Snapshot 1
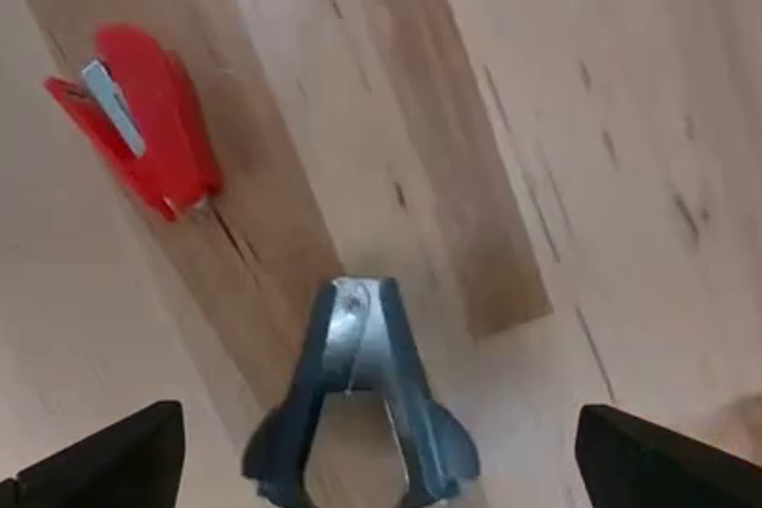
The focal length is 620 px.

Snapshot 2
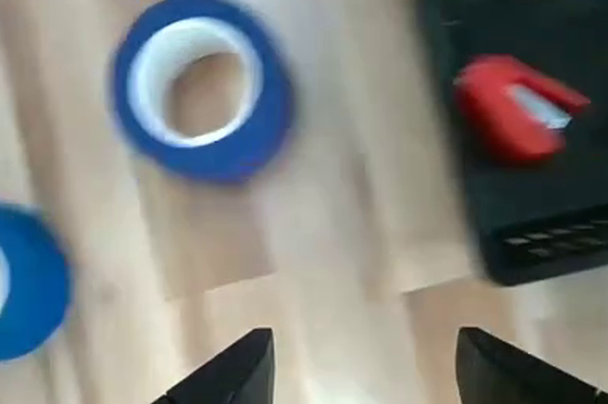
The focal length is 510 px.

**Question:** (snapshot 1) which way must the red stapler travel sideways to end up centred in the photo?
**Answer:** right

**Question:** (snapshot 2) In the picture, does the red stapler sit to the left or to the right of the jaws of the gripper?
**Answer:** right

